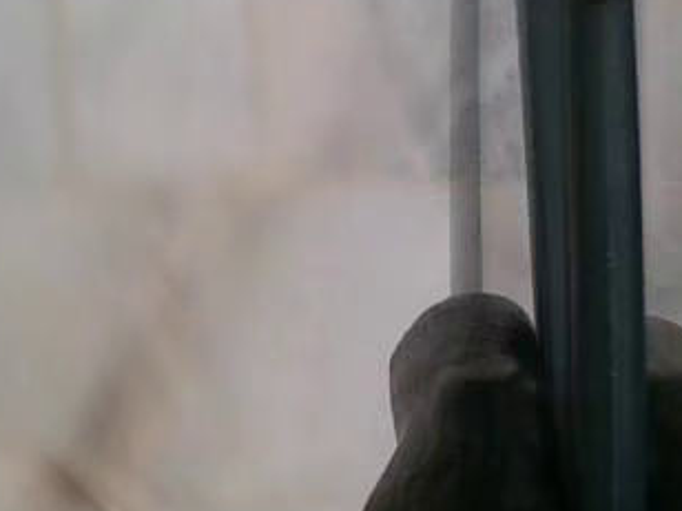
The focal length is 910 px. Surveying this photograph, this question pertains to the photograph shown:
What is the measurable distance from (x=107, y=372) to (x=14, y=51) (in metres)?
0.294

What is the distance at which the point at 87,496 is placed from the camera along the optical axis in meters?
0.683

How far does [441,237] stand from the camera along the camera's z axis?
2.244ft

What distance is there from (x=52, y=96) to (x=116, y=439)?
0.291 meters

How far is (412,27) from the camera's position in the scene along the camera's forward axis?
72.2 centimetres

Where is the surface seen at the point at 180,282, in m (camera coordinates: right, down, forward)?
(-0.119, 0.021, 0.706)

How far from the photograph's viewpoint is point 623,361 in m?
0.060

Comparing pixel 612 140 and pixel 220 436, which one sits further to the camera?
pixel 220 436

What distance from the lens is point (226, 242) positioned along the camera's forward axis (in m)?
0.705

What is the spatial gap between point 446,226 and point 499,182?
0.179 feet

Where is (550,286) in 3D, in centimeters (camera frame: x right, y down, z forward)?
(1.7, 0.3, 7.1)

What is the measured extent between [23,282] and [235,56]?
243 mm

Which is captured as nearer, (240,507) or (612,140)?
(612,140)

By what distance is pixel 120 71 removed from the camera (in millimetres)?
763

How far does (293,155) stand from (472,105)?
0.146 m

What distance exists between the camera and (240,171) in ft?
2.347

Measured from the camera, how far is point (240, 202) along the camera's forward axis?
0.710 m

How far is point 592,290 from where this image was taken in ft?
0.199

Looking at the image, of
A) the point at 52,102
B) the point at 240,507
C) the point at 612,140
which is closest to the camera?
the point at 612,140

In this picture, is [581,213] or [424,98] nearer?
[581,213]

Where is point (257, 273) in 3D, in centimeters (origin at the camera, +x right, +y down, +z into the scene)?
(-6.1, 1.4, 69.6)

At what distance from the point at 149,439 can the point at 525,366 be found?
643 mm

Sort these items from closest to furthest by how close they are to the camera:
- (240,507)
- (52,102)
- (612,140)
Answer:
(612,140)
(240,507)
(52,102)
